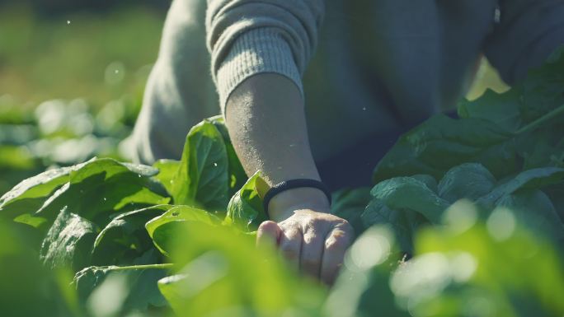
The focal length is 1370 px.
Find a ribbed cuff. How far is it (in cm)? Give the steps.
Position in the image: (256, 61)
Edges: (216, 78), (289, 47)
Size in pixels = sqrt((289 - 216)**2 + (78 - 47)**2) = 79 px
Real size ~ 9.0 cm
Depth = focal length * real size / size in pixels = 1370 * 9.0 / 79 = 156.1 cm
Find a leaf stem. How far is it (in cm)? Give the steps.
Position in the image: (138, 267)
Edges: (97, 268), (173, 265)
Size in pixels = sqrt((173 - 97)**2 + (268 - 265)**2) = 76 px
Real size ~ 7.4 cm
Depth = focal length * real size / size in pixels = 1370 * 7.4 / 76 = 133.4 cm
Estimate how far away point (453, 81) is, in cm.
202.2
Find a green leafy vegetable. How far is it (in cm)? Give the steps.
Position in the image: (203, 170)
Edges: (199, 206), (206, 120)
Size in pixels = sqrt((206 - 199)**2 + (206 - 120)**2) = 86 px
Real size ~ 9.8 cm
Depth = focal length * real size / size in pixels = 1370 * 9.8 / 86 = 156.1 cm
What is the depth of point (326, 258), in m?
1.267
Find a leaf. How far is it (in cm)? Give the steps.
Position in the image: (450, 148)
Edges: (381, 160), (514, 142)
Size in pixels = sqrt((514 - 381)**2 + (160 - 142)**2) = 134 px
Real size ~ 15.0 cm
Depth = focal length * real size / size in pixels = 1370 * 15.0 / 134 = 153.4 cm
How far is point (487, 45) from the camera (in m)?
2.038
